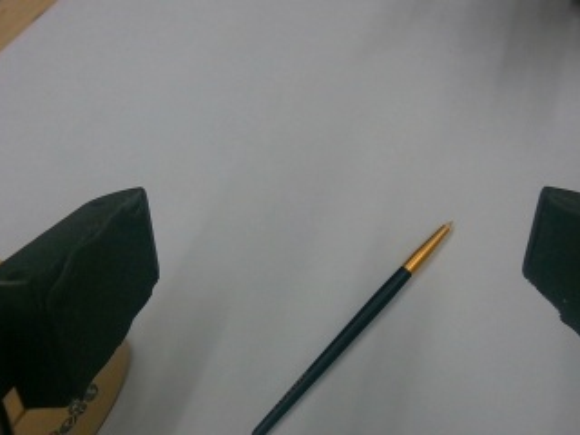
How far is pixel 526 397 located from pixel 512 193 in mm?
112

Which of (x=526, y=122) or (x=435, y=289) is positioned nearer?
(x=435, y=289)

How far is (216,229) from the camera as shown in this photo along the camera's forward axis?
238 mm

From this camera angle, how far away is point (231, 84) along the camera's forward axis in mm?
297

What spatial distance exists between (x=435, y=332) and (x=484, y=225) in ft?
0.228

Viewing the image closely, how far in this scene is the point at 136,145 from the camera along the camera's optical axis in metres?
0.278

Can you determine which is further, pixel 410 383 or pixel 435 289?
pixel 435 289

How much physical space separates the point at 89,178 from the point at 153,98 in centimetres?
7.6

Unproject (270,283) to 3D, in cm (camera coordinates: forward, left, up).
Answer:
(21.7, 1.0, -3.6)

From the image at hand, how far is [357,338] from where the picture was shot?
0.644ft

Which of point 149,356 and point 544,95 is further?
point 544,95

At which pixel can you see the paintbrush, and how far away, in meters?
(354, 328), 0.195 meters

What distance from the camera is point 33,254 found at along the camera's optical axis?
0.064m

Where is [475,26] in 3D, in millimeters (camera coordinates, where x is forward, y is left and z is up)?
(297, -145, 149)

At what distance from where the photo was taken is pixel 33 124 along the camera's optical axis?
0.300m

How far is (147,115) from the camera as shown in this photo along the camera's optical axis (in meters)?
0.291

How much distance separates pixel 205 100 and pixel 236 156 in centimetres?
6.0

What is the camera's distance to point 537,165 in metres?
0.231
